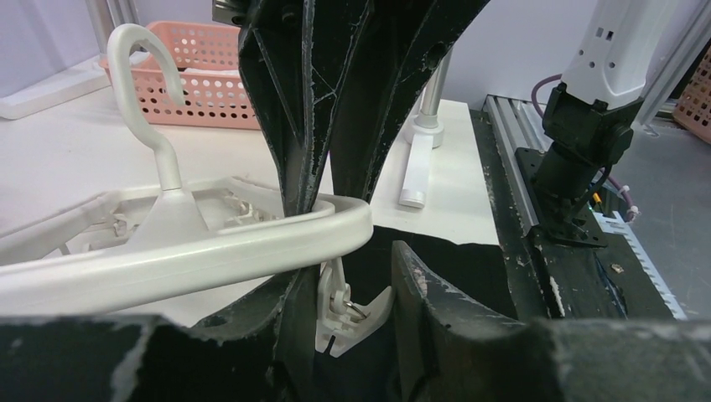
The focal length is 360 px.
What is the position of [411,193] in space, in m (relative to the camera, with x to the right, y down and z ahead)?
(0.058, -0.011, 0.425)

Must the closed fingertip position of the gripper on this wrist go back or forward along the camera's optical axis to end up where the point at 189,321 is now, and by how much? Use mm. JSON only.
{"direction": "forward", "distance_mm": 145}

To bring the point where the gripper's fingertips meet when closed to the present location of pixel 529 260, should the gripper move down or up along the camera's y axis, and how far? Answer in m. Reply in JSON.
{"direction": "down", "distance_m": 0.049}

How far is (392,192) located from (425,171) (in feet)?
0.168

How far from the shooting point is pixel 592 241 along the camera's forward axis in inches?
16.18

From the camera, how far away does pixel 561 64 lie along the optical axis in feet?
2.230

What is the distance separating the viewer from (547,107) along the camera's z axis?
16.55 inches

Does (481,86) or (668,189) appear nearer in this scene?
(668,189)

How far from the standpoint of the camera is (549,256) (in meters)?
0.395

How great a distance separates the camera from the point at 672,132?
68.7 centimetres

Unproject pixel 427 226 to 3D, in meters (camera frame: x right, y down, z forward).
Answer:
(0.075, 0.028, 0.414)

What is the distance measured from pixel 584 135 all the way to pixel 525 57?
0.356 meters

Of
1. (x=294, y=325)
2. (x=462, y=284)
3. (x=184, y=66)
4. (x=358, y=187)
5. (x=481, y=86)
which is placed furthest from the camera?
(x=481, y=86)

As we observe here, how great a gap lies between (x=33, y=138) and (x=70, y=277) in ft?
1.739

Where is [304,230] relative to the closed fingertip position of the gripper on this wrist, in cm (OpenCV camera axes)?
(-1.3, -1.1, -5.1)

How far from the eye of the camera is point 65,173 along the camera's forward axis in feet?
1.356

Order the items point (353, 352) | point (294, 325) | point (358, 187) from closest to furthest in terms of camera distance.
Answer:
point (294, 325)
point (358, 187)
point (353, 352)

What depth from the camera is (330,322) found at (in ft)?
0.441

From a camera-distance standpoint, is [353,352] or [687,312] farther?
[687,312]

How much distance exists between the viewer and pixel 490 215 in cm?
44.1

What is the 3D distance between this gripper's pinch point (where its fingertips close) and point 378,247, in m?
0.225

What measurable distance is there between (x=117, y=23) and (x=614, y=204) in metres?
0.917

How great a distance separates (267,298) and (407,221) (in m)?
0.340

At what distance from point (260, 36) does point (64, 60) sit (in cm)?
69.2

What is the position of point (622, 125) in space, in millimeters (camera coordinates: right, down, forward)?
(279, -82, 383)

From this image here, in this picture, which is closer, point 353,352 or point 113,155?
point 353,352

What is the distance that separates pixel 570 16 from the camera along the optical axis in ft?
2.062
